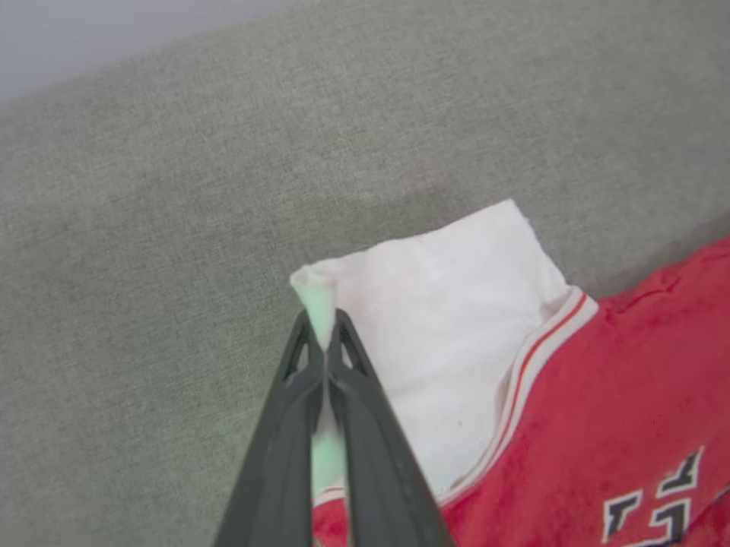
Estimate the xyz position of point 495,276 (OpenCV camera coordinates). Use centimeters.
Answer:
(6.1, 0.1, 18.3)

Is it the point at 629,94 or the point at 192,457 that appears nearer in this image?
the point at 192,457

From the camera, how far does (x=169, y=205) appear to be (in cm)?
18.0

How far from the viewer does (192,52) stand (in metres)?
0.190

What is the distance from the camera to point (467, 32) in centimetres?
21.6

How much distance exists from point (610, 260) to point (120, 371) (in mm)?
263

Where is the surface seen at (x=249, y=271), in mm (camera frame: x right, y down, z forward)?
(-59, -1, 183)

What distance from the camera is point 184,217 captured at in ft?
0.592

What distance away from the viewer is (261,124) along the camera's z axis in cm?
19.1

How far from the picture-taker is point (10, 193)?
169 mm

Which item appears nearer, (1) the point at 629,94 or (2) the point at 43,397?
(2) the point at 43,397

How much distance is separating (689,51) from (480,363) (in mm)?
255

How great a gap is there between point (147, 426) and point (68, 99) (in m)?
0.176

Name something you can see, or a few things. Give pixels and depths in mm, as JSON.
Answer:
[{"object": "white sleeve", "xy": [450, 334], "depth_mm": 175}]

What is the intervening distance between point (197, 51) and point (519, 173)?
18.9 centimetres

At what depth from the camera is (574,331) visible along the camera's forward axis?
192mm

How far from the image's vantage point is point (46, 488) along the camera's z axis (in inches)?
6.53
